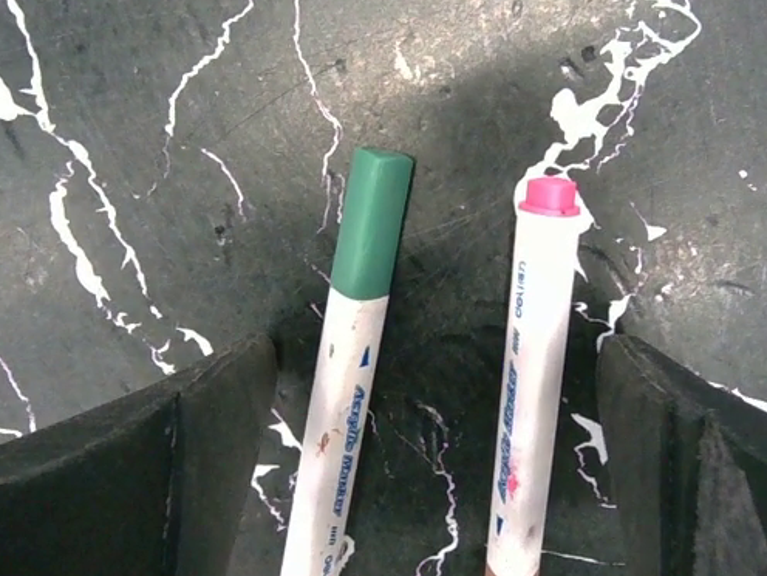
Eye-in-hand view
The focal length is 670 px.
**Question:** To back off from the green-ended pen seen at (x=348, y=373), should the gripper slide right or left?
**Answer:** right

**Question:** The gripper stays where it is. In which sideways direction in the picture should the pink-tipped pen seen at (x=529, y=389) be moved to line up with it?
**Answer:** left

